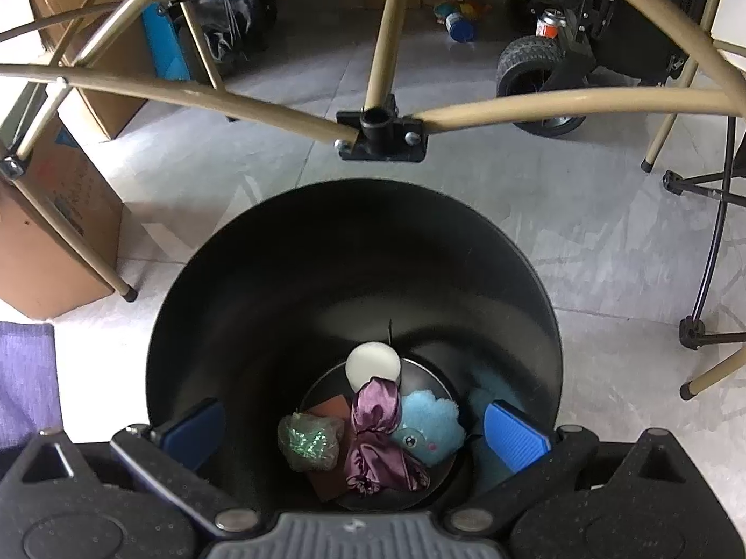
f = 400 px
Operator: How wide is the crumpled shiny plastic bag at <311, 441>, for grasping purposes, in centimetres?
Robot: 6.0cm
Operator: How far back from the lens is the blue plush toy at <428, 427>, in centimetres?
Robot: 39.9cm
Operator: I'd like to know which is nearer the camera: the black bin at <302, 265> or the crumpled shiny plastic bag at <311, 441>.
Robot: The black bin
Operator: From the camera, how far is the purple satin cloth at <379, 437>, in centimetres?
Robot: 36.7cm
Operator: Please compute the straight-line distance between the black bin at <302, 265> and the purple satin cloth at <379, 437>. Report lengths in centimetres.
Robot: 18.2cm
